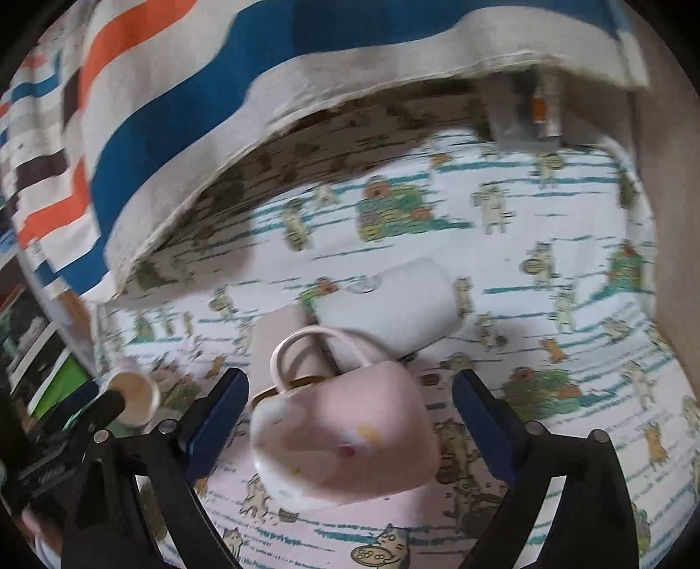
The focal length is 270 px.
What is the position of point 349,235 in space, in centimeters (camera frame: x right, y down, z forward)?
(-0.1, -6.0, 26.5)

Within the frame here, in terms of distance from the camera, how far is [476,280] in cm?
25.6

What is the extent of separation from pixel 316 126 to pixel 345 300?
0.950 ft

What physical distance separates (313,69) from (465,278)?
0.768 ft

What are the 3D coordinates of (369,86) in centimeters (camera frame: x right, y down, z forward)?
(1.5, -16.8, 16.8)

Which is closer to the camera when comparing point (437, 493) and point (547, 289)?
point (437, 493)

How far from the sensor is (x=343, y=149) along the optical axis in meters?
0.317

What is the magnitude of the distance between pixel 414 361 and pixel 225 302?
0.856 ft

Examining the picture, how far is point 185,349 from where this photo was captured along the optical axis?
0.367 meters

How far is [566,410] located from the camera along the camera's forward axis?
0.476 feet

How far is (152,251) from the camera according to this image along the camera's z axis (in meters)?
0.202

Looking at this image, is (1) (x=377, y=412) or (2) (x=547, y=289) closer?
(1) (x=377, y=412)

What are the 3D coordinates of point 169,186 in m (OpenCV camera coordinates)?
(-0.158, -0.095, 0.182)

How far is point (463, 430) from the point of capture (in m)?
0.169

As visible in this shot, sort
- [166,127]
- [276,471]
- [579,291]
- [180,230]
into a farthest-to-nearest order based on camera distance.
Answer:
[180,230] > [579,291] > [166,127] > [276,471]

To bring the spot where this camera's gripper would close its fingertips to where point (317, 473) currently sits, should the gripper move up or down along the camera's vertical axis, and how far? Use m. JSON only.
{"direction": "down", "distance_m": 0.050}

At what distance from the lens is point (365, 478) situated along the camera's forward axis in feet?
0.359

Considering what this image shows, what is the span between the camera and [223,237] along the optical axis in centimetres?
29.2

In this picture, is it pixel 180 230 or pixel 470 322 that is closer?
pixel 470 322

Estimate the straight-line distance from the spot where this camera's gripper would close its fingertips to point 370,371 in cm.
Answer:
1.9

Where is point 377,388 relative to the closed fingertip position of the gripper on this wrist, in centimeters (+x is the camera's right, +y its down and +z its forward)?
(1.2, 1.0, 0.0)

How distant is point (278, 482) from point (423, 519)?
9.7 cm

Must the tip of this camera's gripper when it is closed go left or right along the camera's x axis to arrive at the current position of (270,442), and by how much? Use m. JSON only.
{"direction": "left", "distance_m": 0.043}

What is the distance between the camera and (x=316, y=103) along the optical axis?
5.84 inches

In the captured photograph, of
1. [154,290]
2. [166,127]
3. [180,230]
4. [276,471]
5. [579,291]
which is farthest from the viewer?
[154,290]

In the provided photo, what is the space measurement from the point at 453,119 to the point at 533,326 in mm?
287

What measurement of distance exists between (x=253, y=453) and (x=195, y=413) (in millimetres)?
61
